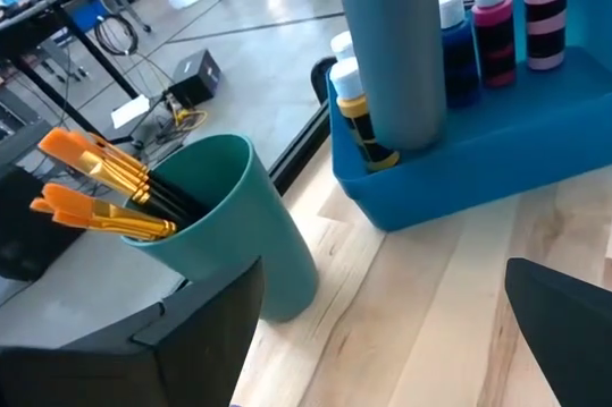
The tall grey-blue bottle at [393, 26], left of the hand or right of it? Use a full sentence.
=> In the photo, the tall grey-blue bottle at [393, 26] is found to the right of the gripper.
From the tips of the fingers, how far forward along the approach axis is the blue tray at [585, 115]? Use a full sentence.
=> Along the gripper's pointing direction, the blue tray at [585, 115] lies ahead of the fingertips by 13.1 centimetres.
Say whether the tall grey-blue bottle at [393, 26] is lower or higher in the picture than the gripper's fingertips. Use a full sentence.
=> The tall grey-blue bottle at [393, 26] is higher in the picture.
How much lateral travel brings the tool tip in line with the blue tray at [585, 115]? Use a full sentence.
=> To line the gripper up with the blue tray at [585, 115], it needs to move 13.0 centimetres right.
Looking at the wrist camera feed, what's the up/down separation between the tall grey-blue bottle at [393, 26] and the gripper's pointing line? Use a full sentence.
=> Relative to where the jaws point in the wrist view, the tall grey-blue bottle at [393, 26] is 7.9 centimetres up.
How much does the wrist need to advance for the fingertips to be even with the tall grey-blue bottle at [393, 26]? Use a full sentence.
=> The fingertips would draw even with the tall grey-blue bottle at [393, 26] after a forward move of 11.1 centimetres.
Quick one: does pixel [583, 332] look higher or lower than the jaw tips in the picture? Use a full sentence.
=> Pixel [583, 332] is lower in the picture.
